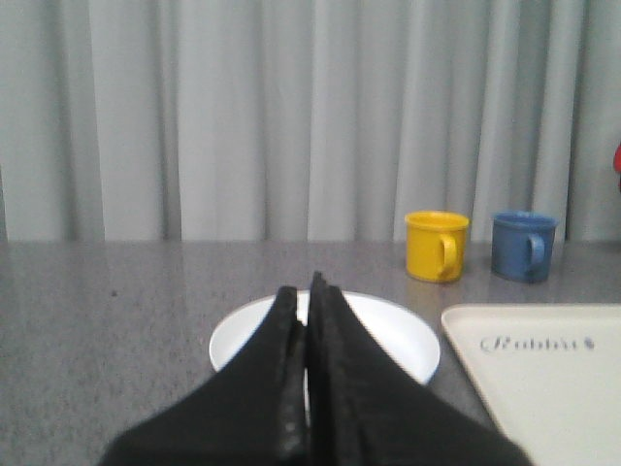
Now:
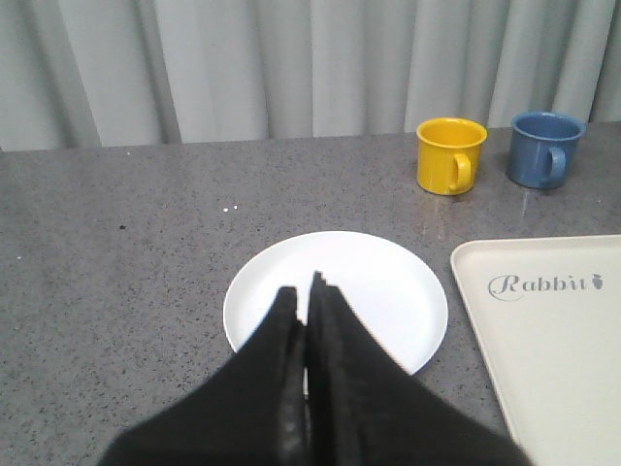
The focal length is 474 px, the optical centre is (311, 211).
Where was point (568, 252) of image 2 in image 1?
[557, 322]
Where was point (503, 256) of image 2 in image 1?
[493, 323]
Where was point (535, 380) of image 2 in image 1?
[534, 414]
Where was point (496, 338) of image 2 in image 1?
[491, 381]
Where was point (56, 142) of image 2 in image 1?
[61, 235]
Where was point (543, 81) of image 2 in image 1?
[518, 200]
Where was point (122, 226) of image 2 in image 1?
[113, 293]
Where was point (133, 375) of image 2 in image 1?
[104, 402]
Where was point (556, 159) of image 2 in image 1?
[535, 245]
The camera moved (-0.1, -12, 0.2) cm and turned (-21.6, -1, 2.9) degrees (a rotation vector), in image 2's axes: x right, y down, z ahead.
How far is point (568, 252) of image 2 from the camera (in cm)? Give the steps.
In image 1: (557, 322)
Lens distortion: small
Corrected for the turn = (557, 322) rotated by (21.6, 1, -2.9) degrees = (566, 128)
Disparity in y = 128 - 252 = -124 px
Pixels from centre = 128 - 211 = -83 px
Depth = (focal length * move down - pixels from centre * move ahead) / disparity = (474 * (-12) - (-83) * 0.2) / (-124) = (-5688 - (-16.6)) / (-124) = -5671.4 / (-124) = 45.7 cm
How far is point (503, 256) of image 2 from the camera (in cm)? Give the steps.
In image 1: (493, 323)
Lens distortion: small
Corrected for the turn = (493, 323) rotated by (21.6, 1, -2.9) degrees = (501, 132)
Disparity in y = 132 - 256 = -124 px
Pixels from centre = 132 - 211 = -79 px
Depth = (focal length * move down - pixels from centre * move ahead) / disparity = (474 * (-12) - (-79) * 0.2) / (-124) = (-5688 - (-15.8)) / (-124) = -5672.2 / (-124) = 45.7 cm
